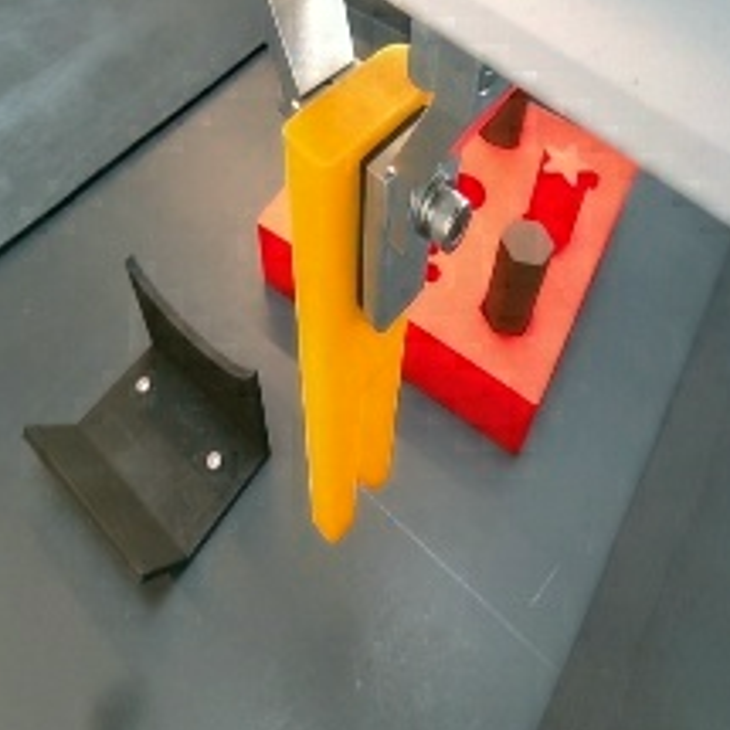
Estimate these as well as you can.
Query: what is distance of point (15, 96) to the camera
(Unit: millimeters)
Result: 455
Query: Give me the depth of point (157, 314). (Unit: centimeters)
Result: 35.6
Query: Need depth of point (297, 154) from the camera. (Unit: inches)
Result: 4.8
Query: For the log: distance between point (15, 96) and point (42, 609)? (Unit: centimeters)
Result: 34.5
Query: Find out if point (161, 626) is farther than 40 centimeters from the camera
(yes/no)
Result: no
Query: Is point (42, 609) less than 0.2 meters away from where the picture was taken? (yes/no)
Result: no
